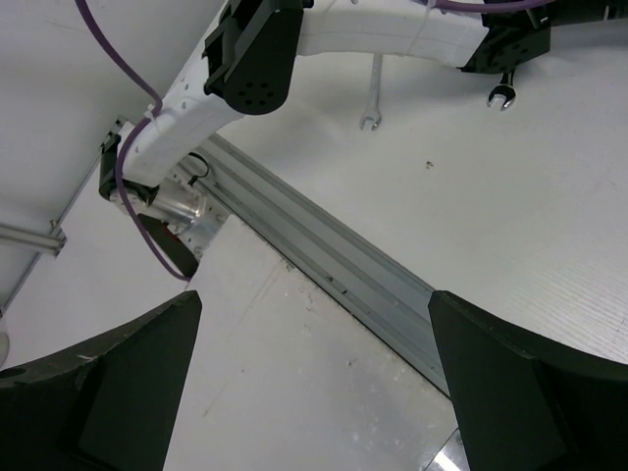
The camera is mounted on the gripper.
Q1. Which is closest to the camera between the spot at x=40, y=200 and the spot at x=178, y=301?
A1. The spot at x=178, y=301.

Q2. So how far away from us is the spot at x=392, y=447 in this picture (cm)? Round it.
A2. 39 centimetres.

Q3. Order the spot at x=40, y=144 and the spot at x=403, y=454 by distance to the camera: which is closest?
A3. The spot at x=403, y=454.

Q4. If I'm looking through this camera, how far away is the spot at x=107, y=110 (cm)? Round it.
A4. 81 centimetres.

